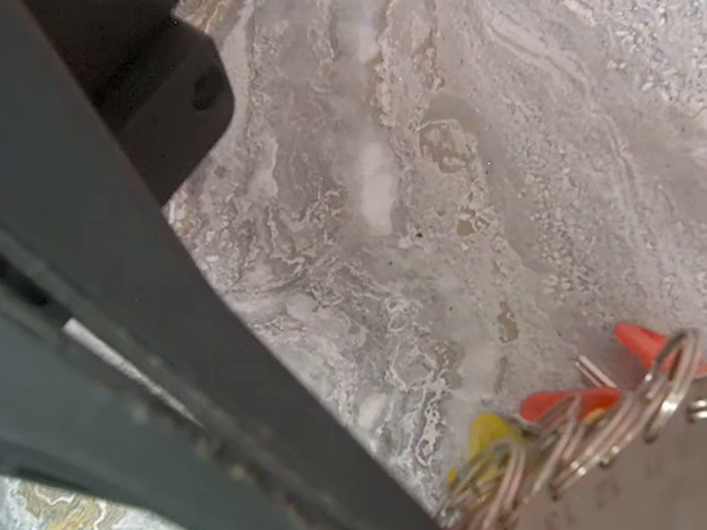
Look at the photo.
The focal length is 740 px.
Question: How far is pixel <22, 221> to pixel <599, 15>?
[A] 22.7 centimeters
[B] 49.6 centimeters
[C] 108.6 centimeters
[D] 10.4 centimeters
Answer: [A] 22.7 centimeters

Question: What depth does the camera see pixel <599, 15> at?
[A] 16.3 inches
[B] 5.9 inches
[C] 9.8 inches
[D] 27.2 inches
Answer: [C] 9.8 inches

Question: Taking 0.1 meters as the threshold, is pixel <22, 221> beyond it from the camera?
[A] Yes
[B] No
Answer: [B] No

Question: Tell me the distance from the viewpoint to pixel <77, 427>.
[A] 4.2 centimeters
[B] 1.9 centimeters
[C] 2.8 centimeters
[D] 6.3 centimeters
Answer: [D] 6.3 centimeters

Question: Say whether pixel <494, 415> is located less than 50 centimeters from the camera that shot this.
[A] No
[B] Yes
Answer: [B] Yes

